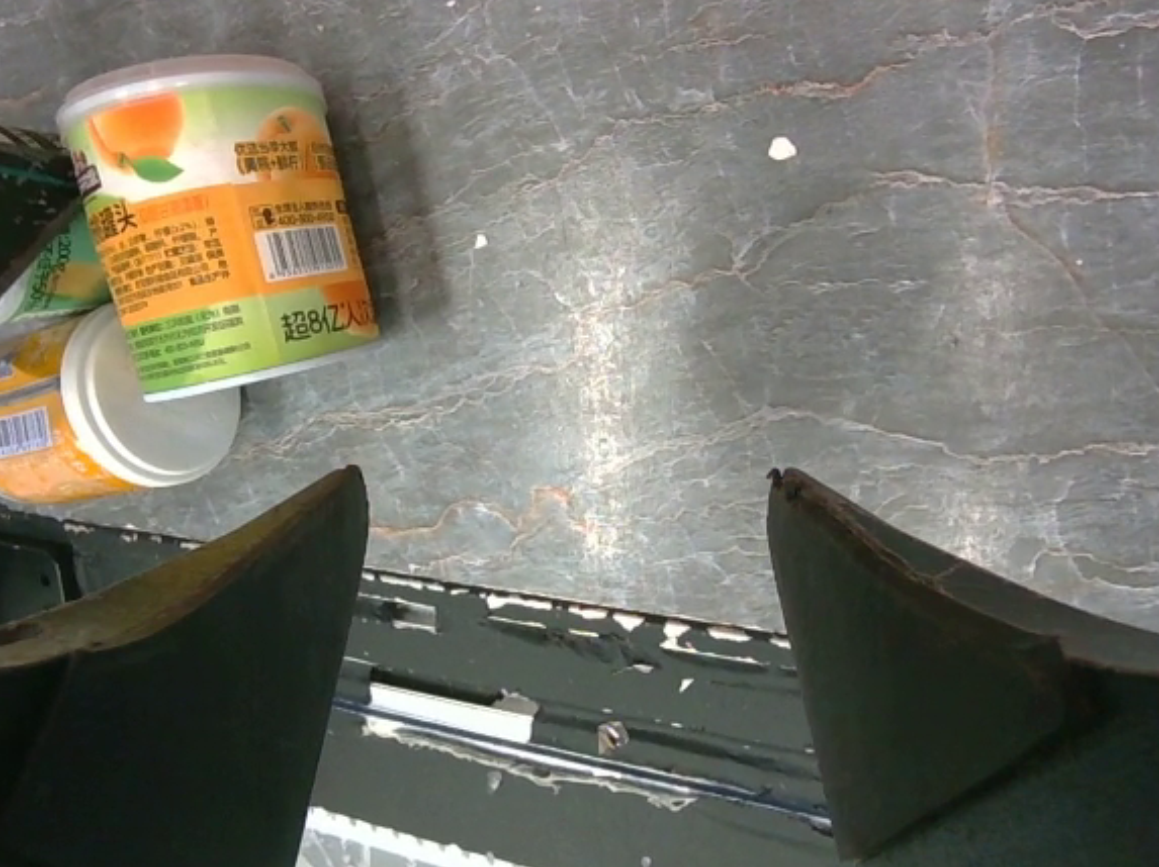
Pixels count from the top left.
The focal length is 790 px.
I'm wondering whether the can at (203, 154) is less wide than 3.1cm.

No.

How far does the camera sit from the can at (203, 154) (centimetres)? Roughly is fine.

About 21cm from the camera.

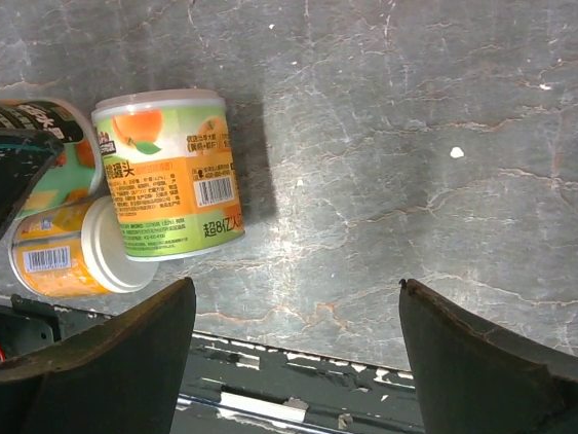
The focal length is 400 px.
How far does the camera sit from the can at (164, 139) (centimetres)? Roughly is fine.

About 21cm from the camera.

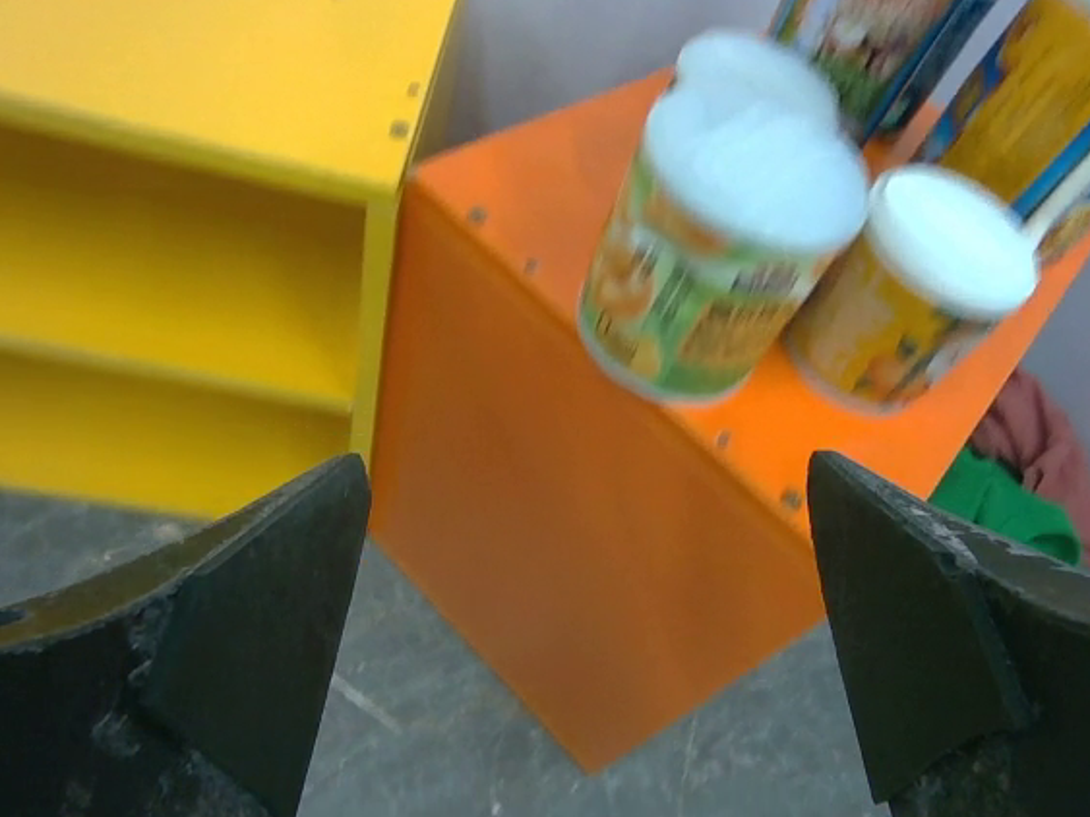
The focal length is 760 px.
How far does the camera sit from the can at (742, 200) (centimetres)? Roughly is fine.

About 22cm from the camera.

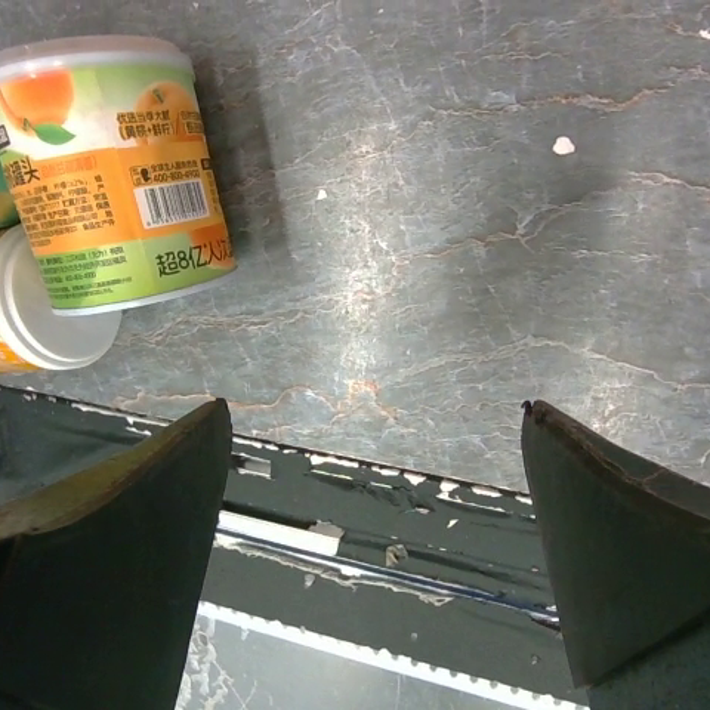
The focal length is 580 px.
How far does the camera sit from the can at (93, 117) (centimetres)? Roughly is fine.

About 19cm from the camera.

